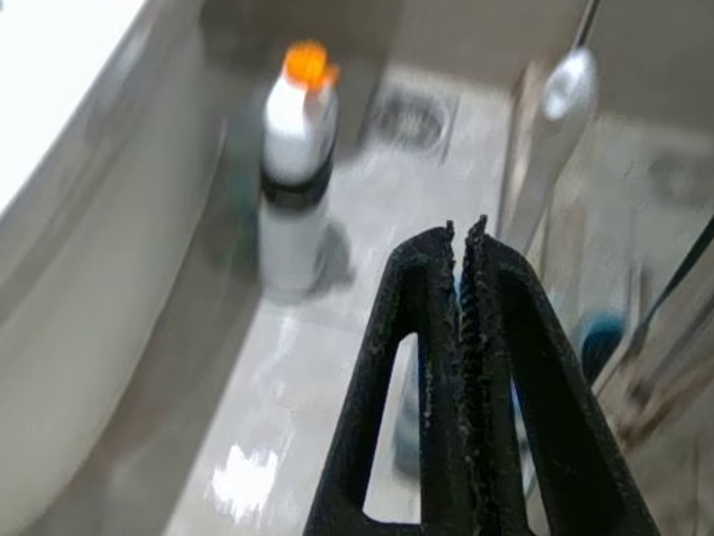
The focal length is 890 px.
How far away does the orange cap at <307, 64> sit from the point where this was shot?
A: 35 cm B: 68 cm
Answer: B
What depth does the camera see the surface at <616, 255> at?
A: 44 cm B: 93 cm
Answer: B
Looking at this photo, what's the depth of the surface at <365, 212>?
A: 193 cm B: 95 cm
Answer: B
What's the depth of the surface at <222, 431> in this frame?
A: 79 cm B: 207 cm C: 48 cm D: 128 cm
Answer: A
What's the camera depth reading for the surface at <242, 497>?
A: 151 cm B: 38 cm C: 75 cm D: 303 cm
Answer: C
For the log: distance between the orange cap at <307, 64> and the surface at <22, 331>?
A: 184 cm B: 53 cm C: 28 cm D: 99 cm
Answer: C
Determine whether the surface at <379, 45> is located at a distance greater than 260 cm from the camera.
A: No B: Yes
Answer: A
How far back from the lens is the surface at <22, 331>?
A: 26 cm B: 269 cm C: 123 cm D: 57 cm
Answer: D
